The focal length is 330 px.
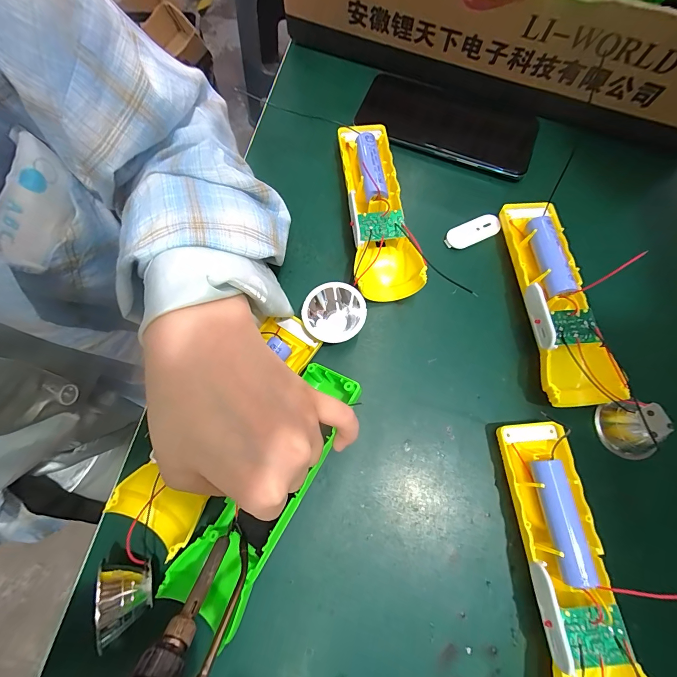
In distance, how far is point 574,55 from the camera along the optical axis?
0.271 meters

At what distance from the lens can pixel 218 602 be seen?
0.198 metres

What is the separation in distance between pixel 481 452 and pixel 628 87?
0.324 metres

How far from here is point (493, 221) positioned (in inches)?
11.08

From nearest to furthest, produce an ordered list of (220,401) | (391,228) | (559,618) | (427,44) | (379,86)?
(220,401) → (559,618) → (391,228) → (427,44) → (379,86)

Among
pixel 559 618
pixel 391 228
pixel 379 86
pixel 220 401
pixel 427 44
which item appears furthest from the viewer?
pixel 379 86

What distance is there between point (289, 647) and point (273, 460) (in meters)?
0.139

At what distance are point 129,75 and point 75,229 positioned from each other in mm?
93

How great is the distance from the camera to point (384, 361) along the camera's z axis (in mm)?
251

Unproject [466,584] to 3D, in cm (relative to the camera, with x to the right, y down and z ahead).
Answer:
(8.1, 15.5, 20.9)

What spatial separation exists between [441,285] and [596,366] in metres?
0.119

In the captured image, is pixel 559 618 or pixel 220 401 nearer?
pixel 220 401

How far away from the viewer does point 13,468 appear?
0.282 m

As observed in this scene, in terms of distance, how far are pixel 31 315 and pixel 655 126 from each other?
50.0 cm

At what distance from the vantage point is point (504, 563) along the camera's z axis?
0.213m

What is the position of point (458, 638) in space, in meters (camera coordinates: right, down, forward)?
(0.072, 0.180, 0.199)

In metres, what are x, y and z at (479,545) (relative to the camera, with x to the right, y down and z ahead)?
(0.092, 0.135, 0.216)

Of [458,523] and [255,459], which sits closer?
[255,459]

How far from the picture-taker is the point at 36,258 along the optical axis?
0.190 m

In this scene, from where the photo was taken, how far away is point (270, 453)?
148mm

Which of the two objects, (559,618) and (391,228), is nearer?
(559,618)

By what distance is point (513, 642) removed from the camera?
0.657 ft

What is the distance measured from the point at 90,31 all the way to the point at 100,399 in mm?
296
